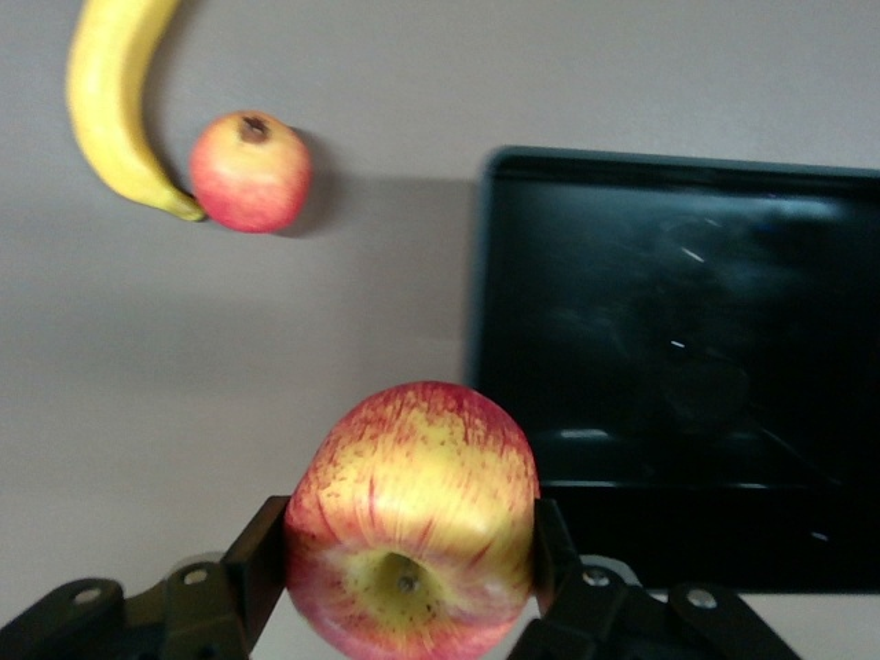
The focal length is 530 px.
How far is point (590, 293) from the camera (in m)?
0.429
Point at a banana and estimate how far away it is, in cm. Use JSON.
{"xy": [117, 35], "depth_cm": 33.8}
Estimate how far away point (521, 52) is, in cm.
38.3
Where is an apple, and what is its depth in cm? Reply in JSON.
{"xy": [410, 512], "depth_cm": 12.4}
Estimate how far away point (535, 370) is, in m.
0.444
